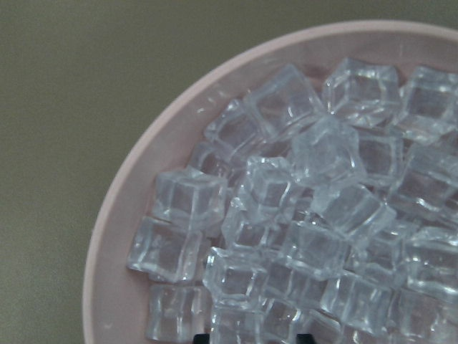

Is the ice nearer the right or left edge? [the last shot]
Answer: Right.
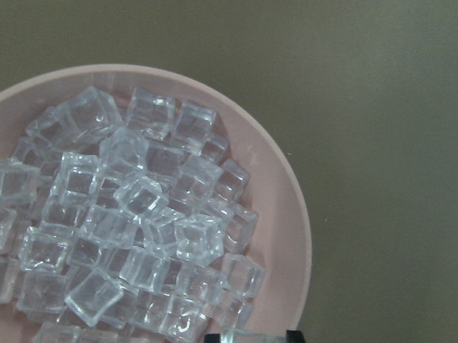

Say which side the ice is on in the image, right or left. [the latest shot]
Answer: Left.
